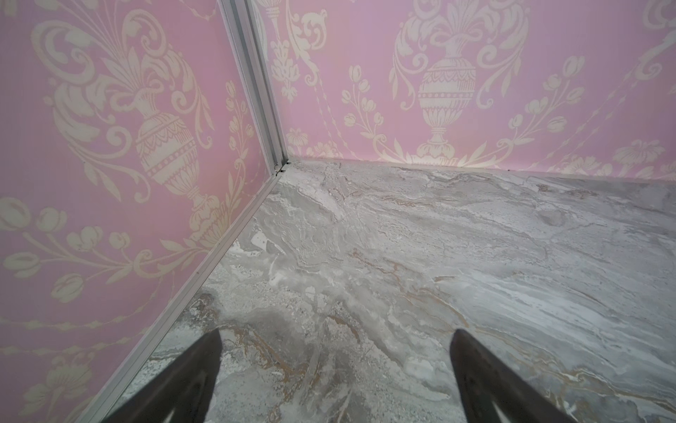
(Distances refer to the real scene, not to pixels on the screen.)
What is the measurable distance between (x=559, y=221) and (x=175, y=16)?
0.544 meters

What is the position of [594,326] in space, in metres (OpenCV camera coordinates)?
(0.231, 0.100, 0.212)

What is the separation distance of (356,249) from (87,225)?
0.921ft

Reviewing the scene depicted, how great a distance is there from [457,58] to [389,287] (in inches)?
12.68

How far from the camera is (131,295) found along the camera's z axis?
0.909 feet

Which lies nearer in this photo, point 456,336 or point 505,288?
point 456,336

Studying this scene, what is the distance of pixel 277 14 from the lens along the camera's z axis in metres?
0.382

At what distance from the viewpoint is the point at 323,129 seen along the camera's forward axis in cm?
47.7

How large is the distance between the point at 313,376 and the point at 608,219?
1.291ft

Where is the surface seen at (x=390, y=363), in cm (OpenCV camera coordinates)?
(4.8, 12.8, 20.7)

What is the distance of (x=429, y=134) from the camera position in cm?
42.4

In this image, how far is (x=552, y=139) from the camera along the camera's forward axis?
373 mm

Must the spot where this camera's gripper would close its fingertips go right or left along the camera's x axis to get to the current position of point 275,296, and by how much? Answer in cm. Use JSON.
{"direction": "left", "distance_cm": 6.6}

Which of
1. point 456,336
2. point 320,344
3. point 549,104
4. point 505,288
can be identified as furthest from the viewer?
point 549,104

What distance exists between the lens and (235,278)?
0.287 meters

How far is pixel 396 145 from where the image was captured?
45.2 centimetres

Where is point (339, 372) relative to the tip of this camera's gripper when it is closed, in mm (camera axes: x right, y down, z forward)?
(4, 83, 112)

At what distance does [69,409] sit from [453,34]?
0.601 metres

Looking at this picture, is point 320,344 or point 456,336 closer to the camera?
point 456,336

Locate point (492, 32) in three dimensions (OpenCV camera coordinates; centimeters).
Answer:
(21.2, -22.1, 32.1)

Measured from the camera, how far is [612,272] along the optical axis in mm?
246

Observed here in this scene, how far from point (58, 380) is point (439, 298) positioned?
374 mm

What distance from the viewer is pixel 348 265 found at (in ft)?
0.940

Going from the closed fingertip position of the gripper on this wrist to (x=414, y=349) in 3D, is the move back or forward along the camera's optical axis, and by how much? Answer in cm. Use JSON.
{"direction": "forward", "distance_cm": 12.0}

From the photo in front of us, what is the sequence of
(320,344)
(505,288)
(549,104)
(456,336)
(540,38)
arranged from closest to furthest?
(456,336)
(320,344)
(505,288)
(540,38)
(549,104)

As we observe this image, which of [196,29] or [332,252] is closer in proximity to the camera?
[332,252]

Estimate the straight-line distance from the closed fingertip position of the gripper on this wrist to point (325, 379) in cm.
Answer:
14.0
